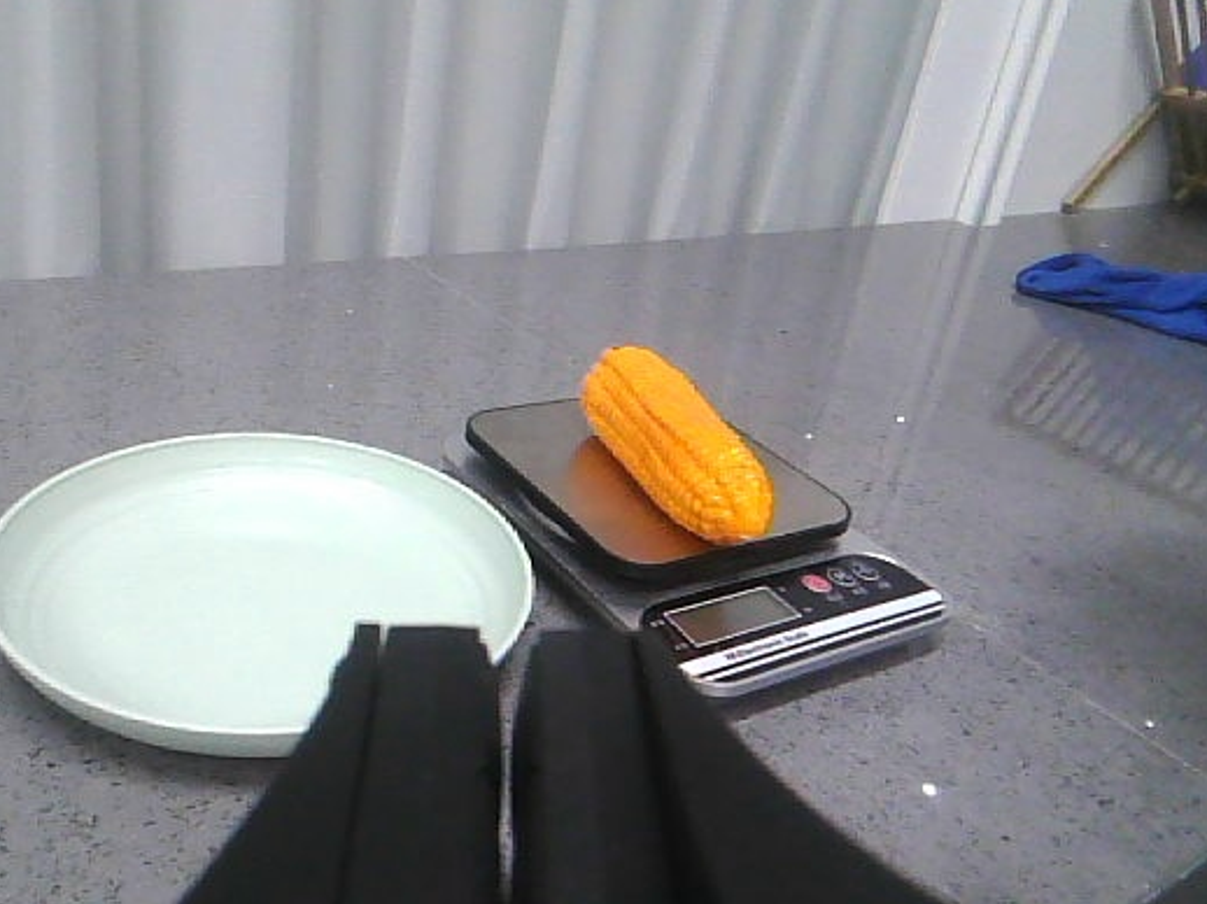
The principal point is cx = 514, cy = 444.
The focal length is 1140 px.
Please state where the corn is relative to the camera as three numbers (x, y, z) in mm, using axes x right, y down, z forward. (60, -10, 488)
